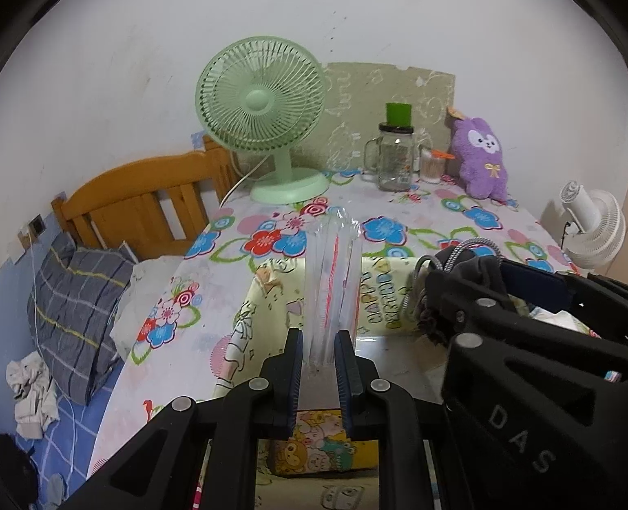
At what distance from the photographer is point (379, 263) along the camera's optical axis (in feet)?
0.581

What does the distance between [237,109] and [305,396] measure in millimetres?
398

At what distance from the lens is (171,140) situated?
0.574 meters

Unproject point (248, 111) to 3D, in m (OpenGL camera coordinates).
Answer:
(-0.102, 0.227, -0.338)

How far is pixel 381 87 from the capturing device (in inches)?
19.25

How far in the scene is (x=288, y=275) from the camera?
187 millimetres

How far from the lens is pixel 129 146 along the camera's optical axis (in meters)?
0.575

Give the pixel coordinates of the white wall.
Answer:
(109, 68)

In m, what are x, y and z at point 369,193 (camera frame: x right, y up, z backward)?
(0.115, 0.129, -0.505)

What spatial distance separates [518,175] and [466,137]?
294mm

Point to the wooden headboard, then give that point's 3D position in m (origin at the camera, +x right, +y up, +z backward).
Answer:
(142, 199), at (-0.553, 0.190, -0.661)

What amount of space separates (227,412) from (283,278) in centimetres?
13.1

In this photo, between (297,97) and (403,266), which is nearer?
(403,266)

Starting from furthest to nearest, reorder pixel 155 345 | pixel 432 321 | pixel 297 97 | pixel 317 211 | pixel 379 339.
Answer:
pixel 317 211 → pixel 297 97 → pixel 155 345 → pixel 379 339 → pixel 432 321

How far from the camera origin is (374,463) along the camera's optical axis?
0.384 ft

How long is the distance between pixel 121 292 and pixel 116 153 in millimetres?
452

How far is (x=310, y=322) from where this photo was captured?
134 mm

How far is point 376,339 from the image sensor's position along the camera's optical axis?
221 millimetres

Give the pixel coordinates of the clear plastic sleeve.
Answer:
(332,272)

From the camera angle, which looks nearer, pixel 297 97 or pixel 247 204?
pixel 297 97
